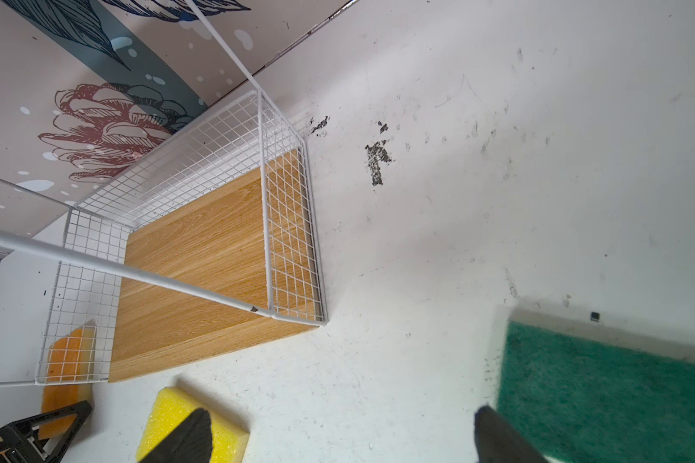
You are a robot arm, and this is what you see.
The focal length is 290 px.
Prompt: Does moving the dark green sponge located at x=651, y=420 leftward, as the camera sees it, eat into the gap between it and the yellow sponge located at x=175, y=404?
Response: yes

Prompt: Which side of the dark green sponge located at x=651, y=420, left or right as the camera sees it, would you poke so that it slides closer to the yellow sponge located at x=175, y=404?
Response: right

